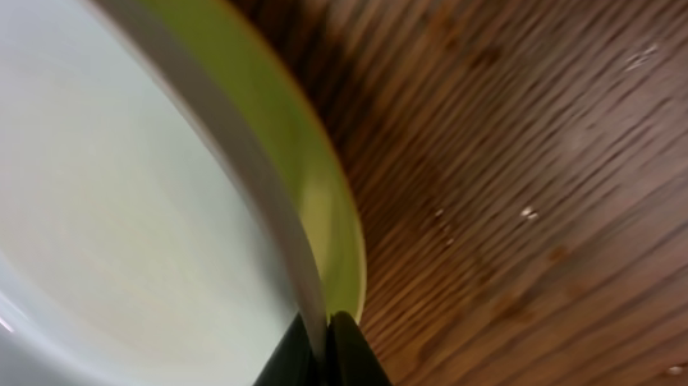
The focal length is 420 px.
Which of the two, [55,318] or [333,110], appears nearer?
[333,110]

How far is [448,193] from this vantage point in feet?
0.366

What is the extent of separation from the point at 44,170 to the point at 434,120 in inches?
4.17

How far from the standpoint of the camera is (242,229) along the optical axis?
9.9 centimetres

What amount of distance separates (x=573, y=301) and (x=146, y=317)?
128mm

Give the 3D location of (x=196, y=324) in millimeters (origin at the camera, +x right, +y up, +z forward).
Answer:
(-43, -38, 120)

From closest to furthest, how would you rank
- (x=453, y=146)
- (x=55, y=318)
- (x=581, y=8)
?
(x=581, y=8), (x=453, y=146), (x=55, y=318)

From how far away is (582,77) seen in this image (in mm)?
90

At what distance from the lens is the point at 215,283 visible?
110 millimetres

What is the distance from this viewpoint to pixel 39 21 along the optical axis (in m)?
0.089

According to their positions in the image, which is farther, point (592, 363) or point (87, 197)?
point (592, 363)

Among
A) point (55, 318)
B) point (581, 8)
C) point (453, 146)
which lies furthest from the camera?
point (55, 318)

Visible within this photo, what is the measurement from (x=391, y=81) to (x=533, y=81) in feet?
0.101

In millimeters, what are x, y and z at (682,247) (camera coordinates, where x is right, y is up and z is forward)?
(85, -14, 109)

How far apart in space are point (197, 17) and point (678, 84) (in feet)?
0.335

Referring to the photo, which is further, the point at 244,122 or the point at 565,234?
the point at 565,234

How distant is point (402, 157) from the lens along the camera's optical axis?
0.354 ft

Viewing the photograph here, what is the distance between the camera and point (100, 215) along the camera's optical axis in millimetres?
112

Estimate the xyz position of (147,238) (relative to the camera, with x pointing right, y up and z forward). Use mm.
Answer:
(-54, -12, 111)

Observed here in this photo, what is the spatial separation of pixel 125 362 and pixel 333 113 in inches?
4.36

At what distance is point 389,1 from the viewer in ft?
0.286

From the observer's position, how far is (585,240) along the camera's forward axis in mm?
112

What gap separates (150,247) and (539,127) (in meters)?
0.104
